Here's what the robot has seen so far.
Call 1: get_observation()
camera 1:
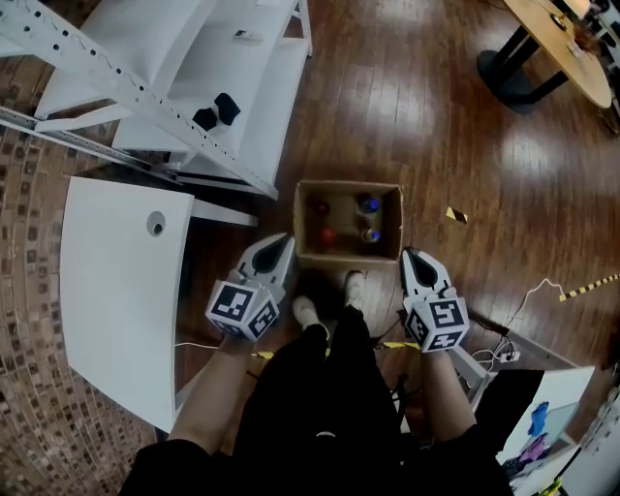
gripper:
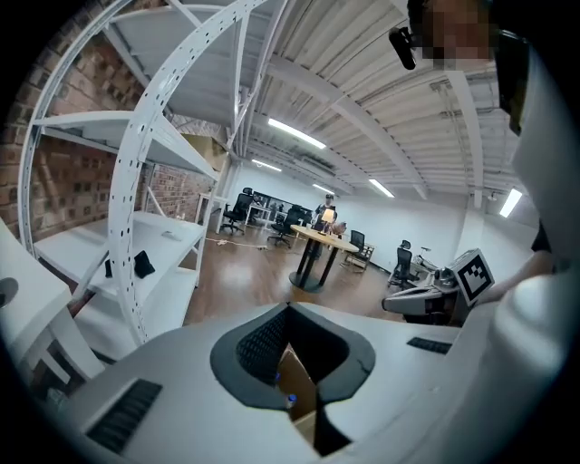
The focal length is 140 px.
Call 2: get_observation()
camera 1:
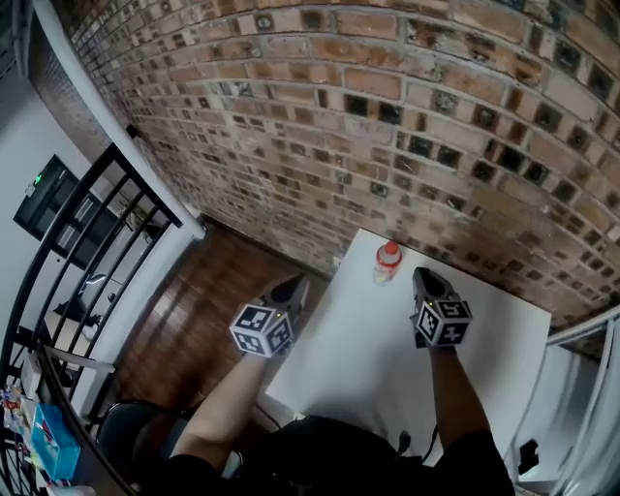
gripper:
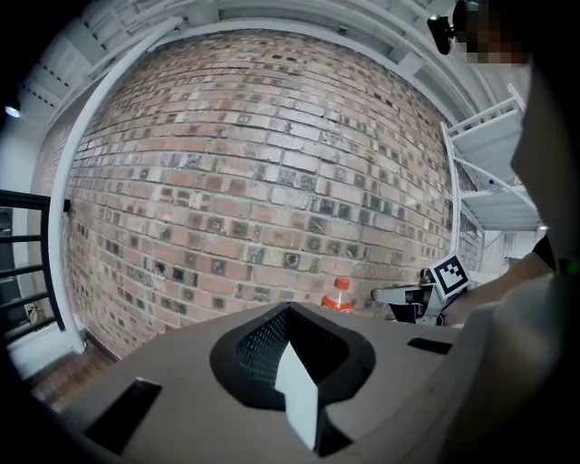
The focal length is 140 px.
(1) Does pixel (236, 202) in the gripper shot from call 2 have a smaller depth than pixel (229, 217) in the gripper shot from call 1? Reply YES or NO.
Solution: YES
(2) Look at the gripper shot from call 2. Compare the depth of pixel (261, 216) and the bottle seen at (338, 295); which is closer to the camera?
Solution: the bottle seen at (338, 295)
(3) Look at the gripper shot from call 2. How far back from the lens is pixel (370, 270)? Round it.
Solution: about 0.4 m
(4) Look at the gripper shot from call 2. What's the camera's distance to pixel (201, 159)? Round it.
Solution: about 0.4 m
